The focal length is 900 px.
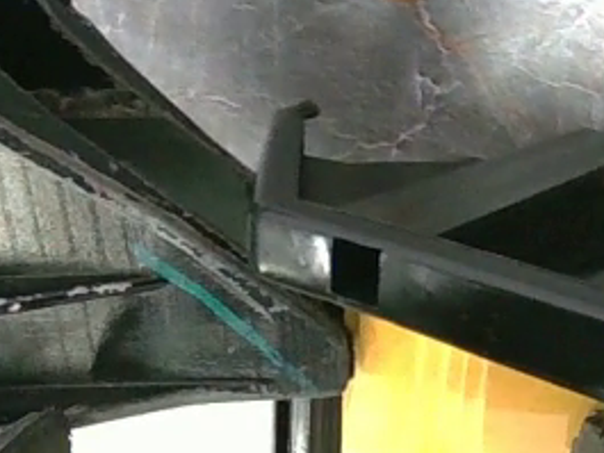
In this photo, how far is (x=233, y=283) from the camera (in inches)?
5.81

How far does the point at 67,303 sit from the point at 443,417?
0.067 m

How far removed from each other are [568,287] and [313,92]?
0.409 ft

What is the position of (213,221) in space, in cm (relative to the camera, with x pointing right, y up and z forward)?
(-1.5, 0.0, 15.4)

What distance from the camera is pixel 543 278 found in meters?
0.088

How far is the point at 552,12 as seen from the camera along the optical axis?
0.163 m

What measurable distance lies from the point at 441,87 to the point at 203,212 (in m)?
0.057

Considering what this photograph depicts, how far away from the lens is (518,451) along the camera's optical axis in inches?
5.99

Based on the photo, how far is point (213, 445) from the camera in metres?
0.257

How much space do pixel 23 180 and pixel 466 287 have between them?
0.267 feet

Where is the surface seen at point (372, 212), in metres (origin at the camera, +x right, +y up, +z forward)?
(0.009, 0.001, 0.108)

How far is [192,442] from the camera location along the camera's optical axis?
0.264 meters

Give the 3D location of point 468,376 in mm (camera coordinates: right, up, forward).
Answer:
(28, -25, 148)

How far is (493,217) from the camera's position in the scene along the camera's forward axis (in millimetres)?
112

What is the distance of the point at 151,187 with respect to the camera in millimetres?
148

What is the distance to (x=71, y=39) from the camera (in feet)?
0.572
